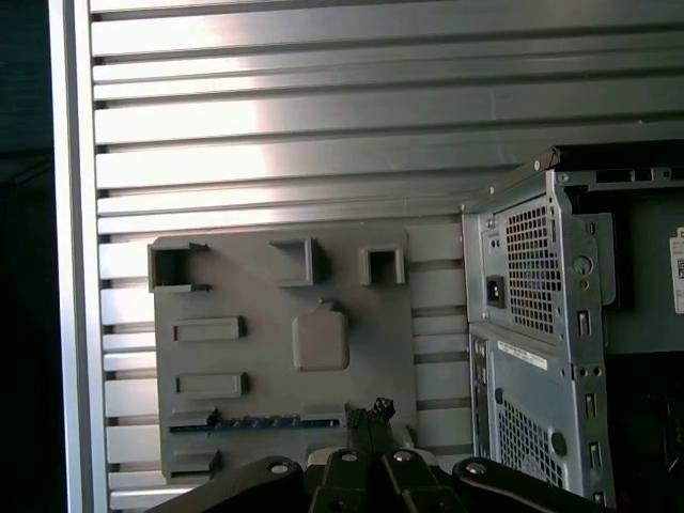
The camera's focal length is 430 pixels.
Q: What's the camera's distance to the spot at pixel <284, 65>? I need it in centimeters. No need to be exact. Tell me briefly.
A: I'd estimate 37 cm.
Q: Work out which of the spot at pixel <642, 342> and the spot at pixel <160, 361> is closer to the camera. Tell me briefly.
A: Pretty sure it's the spot at pixel <642, 342>.
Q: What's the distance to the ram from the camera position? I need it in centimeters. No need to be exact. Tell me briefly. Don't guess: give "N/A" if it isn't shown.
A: That's 35 cm.
